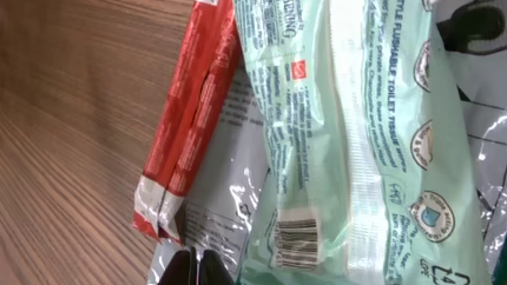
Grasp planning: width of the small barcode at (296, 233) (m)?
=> 0.012 m
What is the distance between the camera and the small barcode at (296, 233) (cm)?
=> 11.8 cm
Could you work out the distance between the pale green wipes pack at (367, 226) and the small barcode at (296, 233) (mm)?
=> 21 mm
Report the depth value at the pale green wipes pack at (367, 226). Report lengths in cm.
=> 11.0 cm
